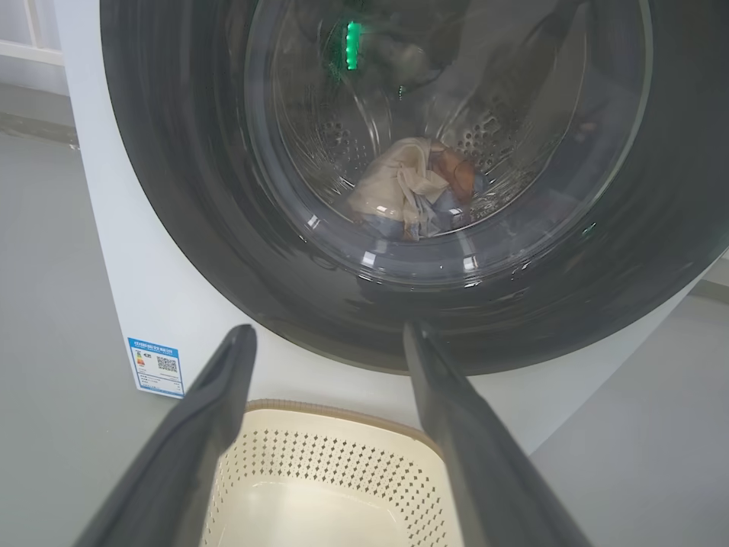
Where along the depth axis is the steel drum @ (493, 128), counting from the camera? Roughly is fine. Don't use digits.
thirty-eight centimetres
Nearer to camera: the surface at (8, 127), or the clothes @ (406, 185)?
the clothes @ (406, 185)
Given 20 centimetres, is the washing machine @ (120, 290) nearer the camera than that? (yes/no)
no
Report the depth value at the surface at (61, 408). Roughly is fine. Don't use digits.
forty-eight centimetres
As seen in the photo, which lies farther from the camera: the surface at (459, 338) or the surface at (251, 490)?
the surface at (251, 490)
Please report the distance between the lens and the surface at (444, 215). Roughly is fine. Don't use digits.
forty-three centimetres
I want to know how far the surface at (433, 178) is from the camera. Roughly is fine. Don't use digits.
forty-two centimetres
